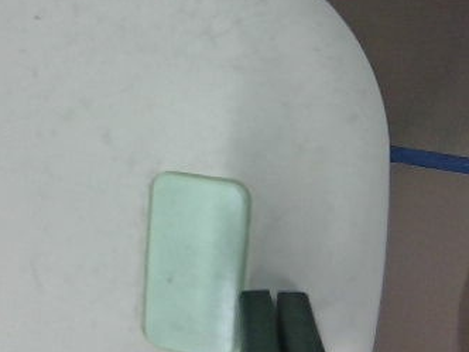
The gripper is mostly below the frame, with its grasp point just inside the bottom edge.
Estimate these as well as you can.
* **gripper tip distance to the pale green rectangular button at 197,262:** 1.6 inches.
